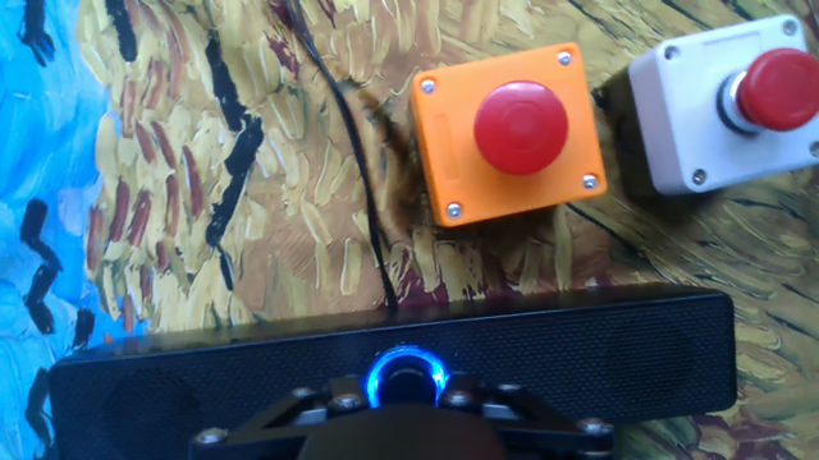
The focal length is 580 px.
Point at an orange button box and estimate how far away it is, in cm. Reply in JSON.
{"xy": [509, 132], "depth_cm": 23.5}
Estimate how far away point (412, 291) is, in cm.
31.6
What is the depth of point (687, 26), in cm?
32.8
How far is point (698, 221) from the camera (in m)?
0.328
